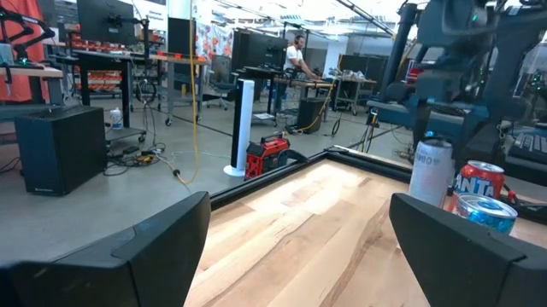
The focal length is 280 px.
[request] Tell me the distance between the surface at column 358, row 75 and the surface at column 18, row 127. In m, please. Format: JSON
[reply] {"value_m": 4.68}
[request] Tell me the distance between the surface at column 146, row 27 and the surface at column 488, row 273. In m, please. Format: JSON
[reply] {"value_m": 3.40}
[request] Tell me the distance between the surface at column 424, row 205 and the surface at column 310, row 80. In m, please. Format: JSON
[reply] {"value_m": 4.71}
